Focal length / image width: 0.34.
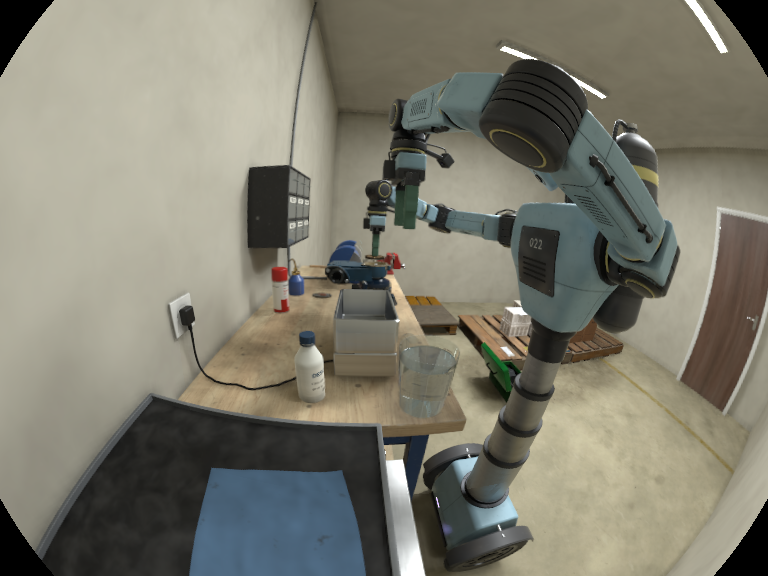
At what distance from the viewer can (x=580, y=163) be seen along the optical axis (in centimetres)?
17.8

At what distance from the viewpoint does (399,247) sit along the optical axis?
3795mm

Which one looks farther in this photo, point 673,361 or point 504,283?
point 504,283

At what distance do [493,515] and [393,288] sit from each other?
46.05 inches

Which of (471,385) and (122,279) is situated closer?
(122,279)

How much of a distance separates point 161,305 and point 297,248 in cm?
132.2

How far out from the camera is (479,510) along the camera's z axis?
65.7 centimetres

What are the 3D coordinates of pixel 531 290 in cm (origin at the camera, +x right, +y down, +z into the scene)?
(33.7, 0.6, 53.9)

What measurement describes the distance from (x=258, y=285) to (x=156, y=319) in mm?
625

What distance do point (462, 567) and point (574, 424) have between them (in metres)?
1.403

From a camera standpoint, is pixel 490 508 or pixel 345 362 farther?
pixel 490 508

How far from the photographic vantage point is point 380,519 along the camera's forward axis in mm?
230

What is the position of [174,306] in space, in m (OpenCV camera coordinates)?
(-0.458, 0.040, 0.449)

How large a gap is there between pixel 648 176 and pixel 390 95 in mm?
3106

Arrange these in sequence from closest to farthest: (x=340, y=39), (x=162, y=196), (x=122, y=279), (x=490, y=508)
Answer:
(x=122, y=279) → (x=162, y=196) → (x=490, y=508) → (x=340, y=39)

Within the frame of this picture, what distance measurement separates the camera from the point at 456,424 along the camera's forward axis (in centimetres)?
48.9

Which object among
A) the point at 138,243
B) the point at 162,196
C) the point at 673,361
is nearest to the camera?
the point at 138,243

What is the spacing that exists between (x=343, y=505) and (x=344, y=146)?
3.844m

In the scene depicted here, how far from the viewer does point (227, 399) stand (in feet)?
1.572

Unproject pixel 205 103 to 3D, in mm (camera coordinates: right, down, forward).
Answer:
(-451, -466, 442)

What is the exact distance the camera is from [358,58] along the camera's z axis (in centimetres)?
175.9

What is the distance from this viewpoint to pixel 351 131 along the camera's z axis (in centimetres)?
326.0

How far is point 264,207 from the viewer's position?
84.5 cm
